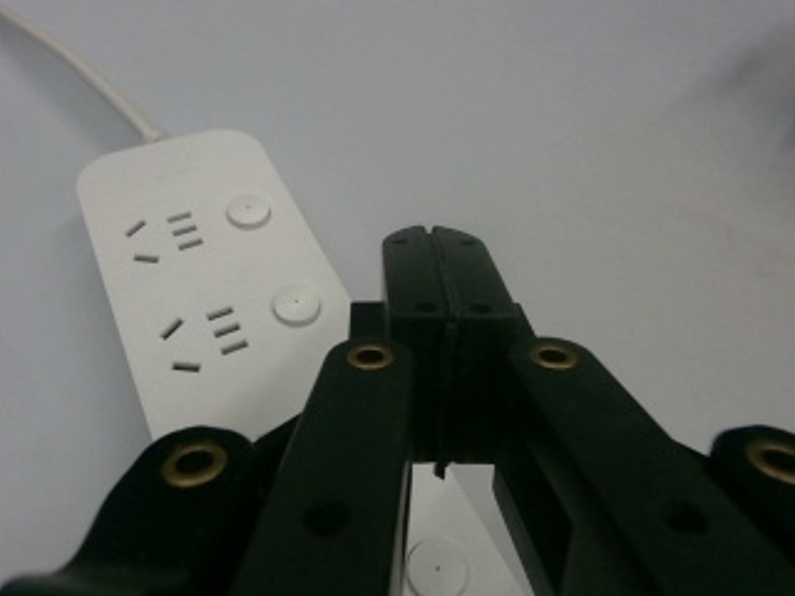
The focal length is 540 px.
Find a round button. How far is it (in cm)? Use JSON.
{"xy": [296, 301], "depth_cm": 17.0}
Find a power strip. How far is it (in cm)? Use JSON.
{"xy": [224, 286], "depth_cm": 17.0}
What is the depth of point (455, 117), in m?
0.287
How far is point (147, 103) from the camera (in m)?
0.268
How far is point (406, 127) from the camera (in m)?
0.278
